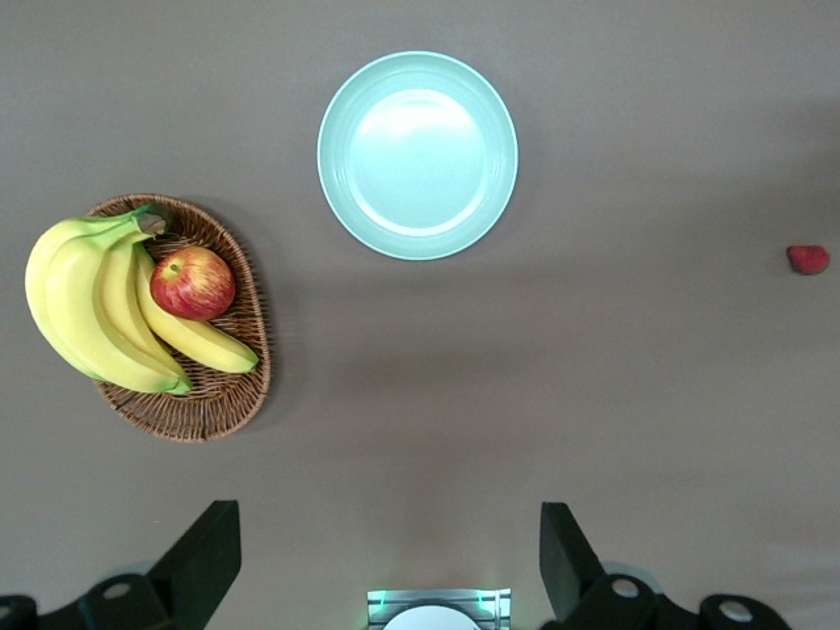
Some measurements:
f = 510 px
Prompt: What distance along the pointing axis separates the jaws from the plate located at [418, 154] in mm? Just the number.
Response: 374

Prompt: In the gripper's own frame, what's the up/down move from the current aim to the plate located at [418, 154] in mm? Just the number. Count up as positive.
Response: 200

Prompt: Give me the side offset to the plate located at [418, 154], measured from the fingertips. [mm] Just the number. Positive means right.
Response: 3

